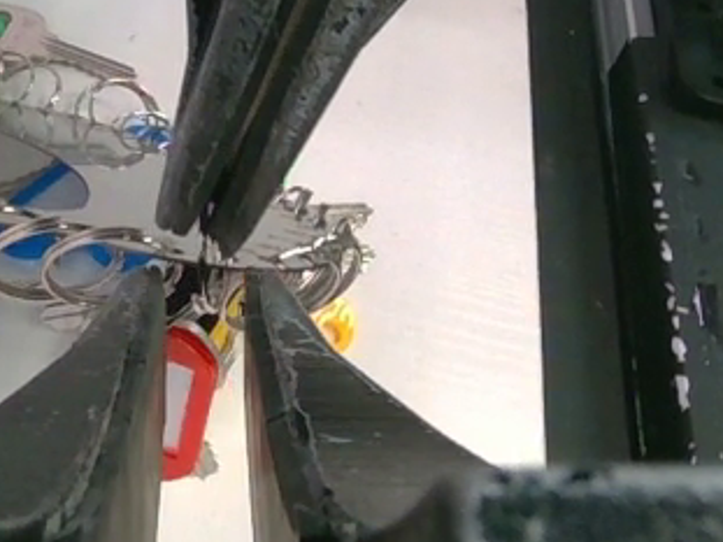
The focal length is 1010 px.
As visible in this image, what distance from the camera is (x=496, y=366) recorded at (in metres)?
0.292

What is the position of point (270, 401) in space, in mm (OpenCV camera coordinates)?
(-9, 12, 98)

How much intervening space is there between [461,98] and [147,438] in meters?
0.256

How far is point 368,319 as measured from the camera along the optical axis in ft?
0.945

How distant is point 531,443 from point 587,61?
17.5cm

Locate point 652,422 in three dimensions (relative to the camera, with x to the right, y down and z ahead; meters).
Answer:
(0.081, 0.042, 0.306)

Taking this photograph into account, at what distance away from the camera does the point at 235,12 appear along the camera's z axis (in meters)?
0.122

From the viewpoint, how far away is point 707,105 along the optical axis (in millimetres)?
364

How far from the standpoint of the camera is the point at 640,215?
0.344 metres

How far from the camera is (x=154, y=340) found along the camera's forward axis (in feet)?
0.387

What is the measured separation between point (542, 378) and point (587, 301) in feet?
0.142

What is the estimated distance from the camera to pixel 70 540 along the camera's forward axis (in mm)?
57

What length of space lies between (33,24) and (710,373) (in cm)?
23.0

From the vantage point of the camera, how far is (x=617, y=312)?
1.081 ft

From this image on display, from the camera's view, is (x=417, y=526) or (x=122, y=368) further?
(x=122, y=368)

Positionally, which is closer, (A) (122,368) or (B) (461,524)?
(B) (461,524)
